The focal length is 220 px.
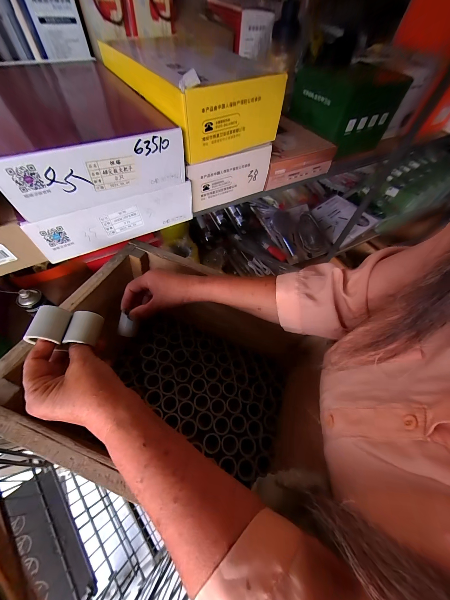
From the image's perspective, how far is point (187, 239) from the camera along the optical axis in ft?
2.656

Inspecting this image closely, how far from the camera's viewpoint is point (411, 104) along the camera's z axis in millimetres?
575

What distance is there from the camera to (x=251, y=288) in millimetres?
325

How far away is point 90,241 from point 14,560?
1.516 ft

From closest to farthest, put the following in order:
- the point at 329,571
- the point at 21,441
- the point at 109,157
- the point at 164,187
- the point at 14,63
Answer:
the point at 329,571
the point at 21,441
the point at 109,157
the point at 164,187
the point at 14,63

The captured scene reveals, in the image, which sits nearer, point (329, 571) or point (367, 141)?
point (329, 571)

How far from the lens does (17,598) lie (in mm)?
273

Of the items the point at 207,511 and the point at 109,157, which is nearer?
the point at 207,511

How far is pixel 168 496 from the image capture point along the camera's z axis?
16.3cm

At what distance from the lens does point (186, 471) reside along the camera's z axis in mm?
175

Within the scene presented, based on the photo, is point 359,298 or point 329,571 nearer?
point 329,571

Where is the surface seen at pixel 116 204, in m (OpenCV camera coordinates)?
(-0.157, -0.137, 0.316)

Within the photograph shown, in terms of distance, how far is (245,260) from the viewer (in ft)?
3.294

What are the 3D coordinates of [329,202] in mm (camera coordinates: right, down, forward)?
(578, -541, 1212)

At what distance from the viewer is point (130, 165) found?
0.287 m

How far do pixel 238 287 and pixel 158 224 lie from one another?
0.184 meters

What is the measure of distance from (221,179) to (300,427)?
485 mm

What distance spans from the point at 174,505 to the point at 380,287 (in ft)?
0.936

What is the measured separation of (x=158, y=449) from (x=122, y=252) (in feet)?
1.034

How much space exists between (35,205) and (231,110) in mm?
287

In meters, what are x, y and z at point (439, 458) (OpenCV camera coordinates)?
(0.136, 0.101, 0.139)

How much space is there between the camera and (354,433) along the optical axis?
195 millimetres

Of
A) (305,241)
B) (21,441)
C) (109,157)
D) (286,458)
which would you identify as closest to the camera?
(21,441)
